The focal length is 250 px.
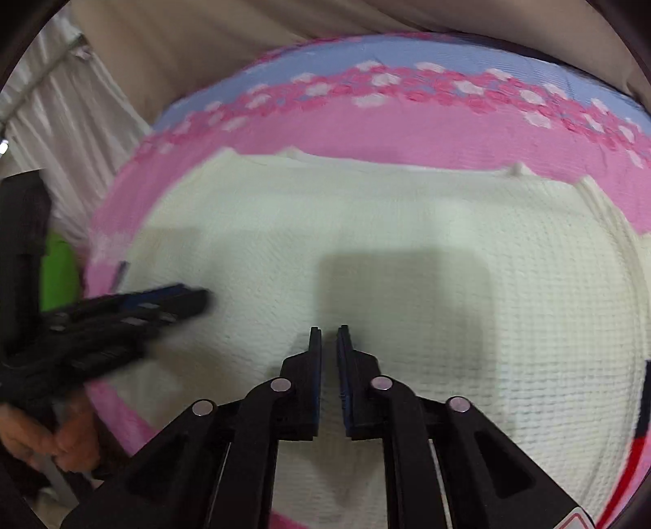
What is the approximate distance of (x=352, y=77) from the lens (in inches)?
10.36

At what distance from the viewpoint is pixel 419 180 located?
6.70 inches

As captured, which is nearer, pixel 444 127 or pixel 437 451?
pixel 437 451

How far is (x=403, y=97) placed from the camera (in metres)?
0.220

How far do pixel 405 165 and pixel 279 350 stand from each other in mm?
166

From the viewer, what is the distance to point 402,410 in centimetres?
6.6

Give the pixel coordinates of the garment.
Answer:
(407, 228)

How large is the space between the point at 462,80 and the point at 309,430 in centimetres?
36.8

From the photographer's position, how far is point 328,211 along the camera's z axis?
17.9cm

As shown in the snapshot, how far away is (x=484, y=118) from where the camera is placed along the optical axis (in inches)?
7.08

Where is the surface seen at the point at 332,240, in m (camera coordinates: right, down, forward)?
(0.005, -0.022, 0.167)

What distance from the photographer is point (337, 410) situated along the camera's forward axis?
12.0 cm

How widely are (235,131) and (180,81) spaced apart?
467mm

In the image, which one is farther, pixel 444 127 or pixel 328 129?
pixel 328 129

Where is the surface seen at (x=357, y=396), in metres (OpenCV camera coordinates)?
(0.011, 0.042, 0.078)

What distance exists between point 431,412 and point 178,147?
1.581ft

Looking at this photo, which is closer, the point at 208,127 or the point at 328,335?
the point at 328,335

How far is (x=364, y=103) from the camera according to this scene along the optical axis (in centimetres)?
23.3
